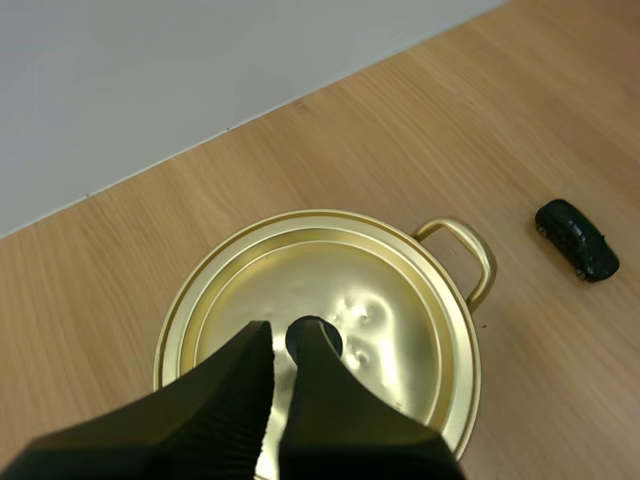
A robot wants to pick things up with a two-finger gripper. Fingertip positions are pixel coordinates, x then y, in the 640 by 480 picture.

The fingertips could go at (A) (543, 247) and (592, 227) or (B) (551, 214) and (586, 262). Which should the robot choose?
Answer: A

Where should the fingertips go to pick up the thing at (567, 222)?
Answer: [[530, 207], [610, 289]]

